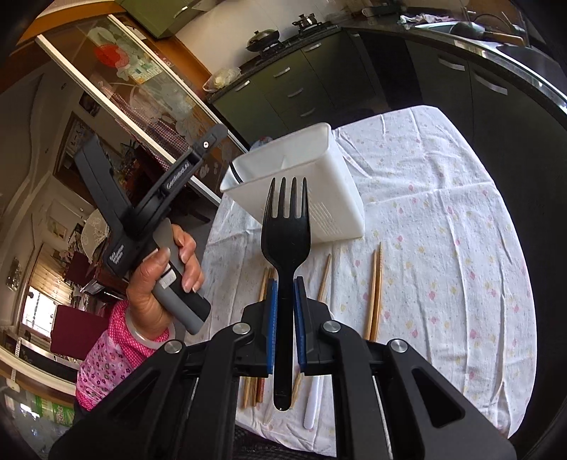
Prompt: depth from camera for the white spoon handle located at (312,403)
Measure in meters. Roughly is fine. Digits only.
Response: 0.21

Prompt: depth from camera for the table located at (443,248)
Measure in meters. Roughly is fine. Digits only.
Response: 0.23

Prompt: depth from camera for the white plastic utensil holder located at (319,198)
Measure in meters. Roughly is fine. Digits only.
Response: 0.24

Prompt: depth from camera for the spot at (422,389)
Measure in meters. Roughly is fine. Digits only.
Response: 0.05

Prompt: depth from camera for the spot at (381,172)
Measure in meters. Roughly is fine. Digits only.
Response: 0.34

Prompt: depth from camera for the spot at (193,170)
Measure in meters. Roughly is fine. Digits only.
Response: 0.16

